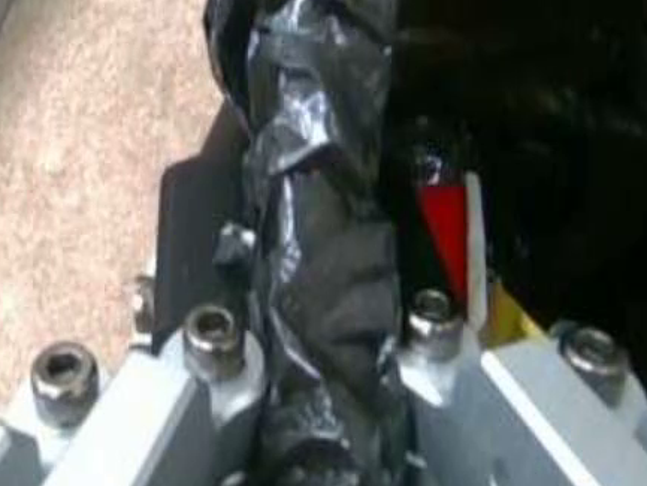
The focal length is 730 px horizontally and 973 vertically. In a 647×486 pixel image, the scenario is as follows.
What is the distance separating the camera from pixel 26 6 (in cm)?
59.6

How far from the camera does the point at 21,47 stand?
58.2 centimetres

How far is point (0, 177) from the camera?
0.539 metres

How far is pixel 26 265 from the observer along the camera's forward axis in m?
0.510

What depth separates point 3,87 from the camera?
1.867ft

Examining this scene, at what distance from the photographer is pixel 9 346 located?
491 millimetres

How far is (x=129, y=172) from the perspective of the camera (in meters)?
0.524

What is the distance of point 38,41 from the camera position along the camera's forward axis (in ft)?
1.916
